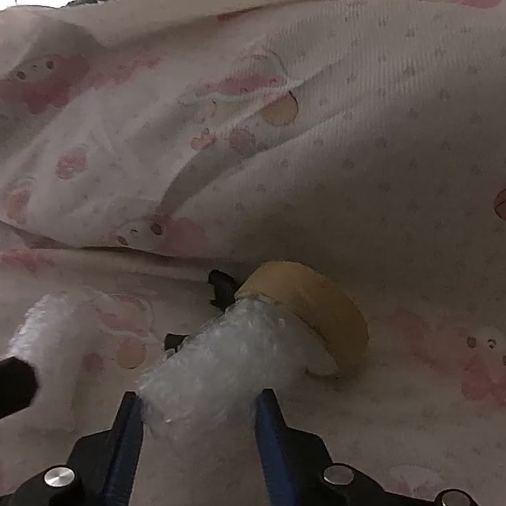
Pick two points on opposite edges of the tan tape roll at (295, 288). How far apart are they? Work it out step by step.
True size ≈ 4.9 cm
Edges: (256, 269), (366, 348)
Size in the image = √((366 − 256)² + (348 − 269)²) = 135 px
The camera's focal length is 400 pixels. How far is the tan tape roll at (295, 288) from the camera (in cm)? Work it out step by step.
Distance = focal length × true size / size in the image = 400 × 4.9 / 135 = 14.5 cm
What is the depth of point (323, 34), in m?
0.126
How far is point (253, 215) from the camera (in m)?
0.148
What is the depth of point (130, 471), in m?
0.091
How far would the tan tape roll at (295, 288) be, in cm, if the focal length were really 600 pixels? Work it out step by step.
Distance = focal length × true size / size in the image = 600 × 4.9 / 135 = 21.8 cm
